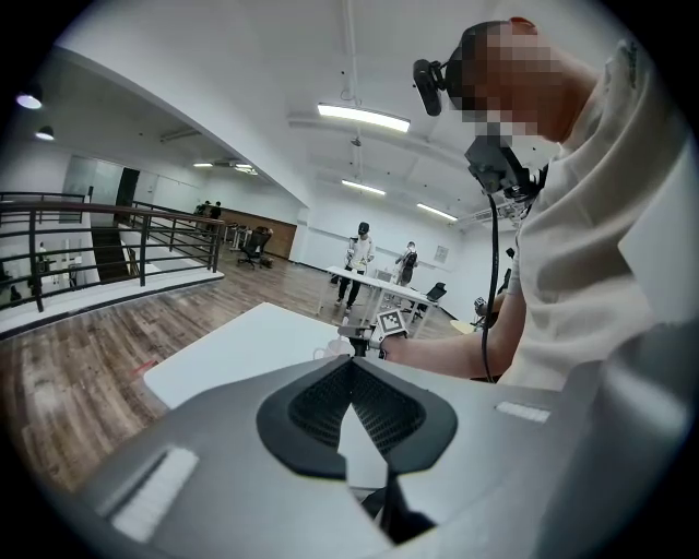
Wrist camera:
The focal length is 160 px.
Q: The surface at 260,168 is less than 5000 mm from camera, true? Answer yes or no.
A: yes
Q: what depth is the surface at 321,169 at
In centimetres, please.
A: 433.9 cm
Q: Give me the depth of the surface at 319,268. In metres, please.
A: 5.702 m
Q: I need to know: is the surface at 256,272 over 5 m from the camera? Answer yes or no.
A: no
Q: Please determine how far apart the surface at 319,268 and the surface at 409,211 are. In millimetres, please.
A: 3590 mm
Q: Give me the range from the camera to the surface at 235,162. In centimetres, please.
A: 399.2 cm
